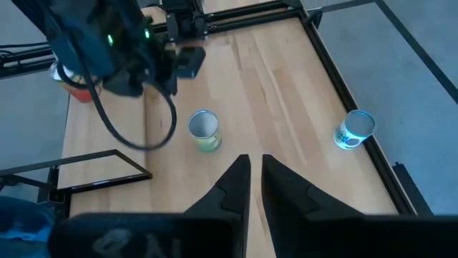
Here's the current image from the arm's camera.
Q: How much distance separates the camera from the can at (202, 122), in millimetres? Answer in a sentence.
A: From where the picture was taken, the can at (202, 122) is about 505 millimetres away.
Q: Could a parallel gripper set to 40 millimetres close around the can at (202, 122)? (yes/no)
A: no
